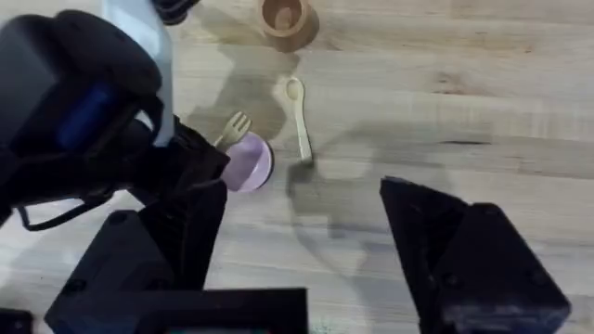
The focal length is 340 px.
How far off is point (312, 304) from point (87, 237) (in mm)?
316

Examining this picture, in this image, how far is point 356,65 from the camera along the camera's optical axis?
1.389 ft

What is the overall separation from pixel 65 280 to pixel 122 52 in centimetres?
42.3

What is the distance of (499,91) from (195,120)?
0.381 metres

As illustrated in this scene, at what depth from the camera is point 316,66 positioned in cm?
42.7

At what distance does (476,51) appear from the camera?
16.20 inches

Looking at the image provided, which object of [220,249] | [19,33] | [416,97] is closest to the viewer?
[19,33]

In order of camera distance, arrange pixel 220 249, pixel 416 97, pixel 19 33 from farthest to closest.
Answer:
1. pixel 220 249
2. pixel 416 97
3. pixel 19 33

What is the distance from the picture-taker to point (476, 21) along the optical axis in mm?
410

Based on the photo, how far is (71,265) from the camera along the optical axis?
18.27 inches

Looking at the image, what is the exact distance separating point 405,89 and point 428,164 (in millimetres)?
98

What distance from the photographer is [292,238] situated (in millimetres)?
439

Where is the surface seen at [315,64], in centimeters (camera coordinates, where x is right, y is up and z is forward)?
(1.8, 12.3, 42.7)

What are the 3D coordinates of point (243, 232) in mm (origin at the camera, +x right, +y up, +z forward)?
(-75, -92, 443)

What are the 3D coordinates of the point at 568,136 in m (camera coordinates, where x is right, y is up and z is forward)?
(0.321, 0.031, 0.407)

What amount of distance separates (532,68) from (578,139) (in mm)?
102

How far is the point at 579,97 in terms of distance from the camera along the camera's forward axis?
40.4cm

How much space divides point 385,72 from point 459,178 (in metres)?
0.160

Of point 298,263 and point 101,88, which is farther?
point 298,263

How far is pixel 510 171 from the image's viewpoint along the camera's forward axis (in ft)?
1.356

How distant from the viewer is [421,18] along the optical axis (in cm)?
41.5
